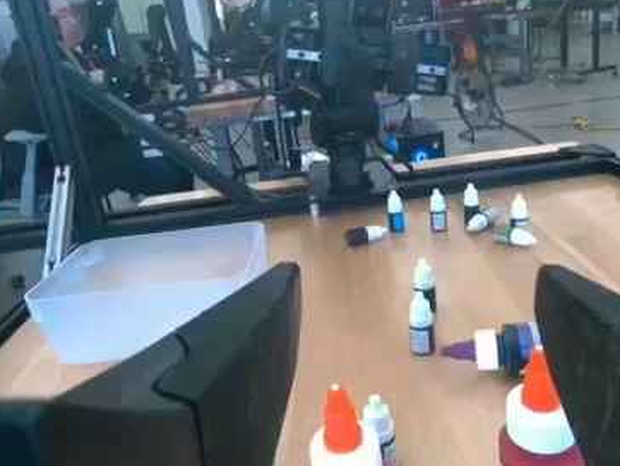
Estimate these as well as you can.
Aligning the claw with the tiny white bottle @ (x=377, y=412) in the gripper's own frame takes five millimetres to the left and one hundred sixty millimetres down.
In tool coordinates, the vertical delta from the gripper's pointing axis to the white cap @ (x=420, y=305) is one hundred sixty-three millimetres down.
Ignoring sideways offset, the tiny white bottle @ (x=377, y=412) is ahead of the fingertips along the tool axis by one hundred fifty millimetres.
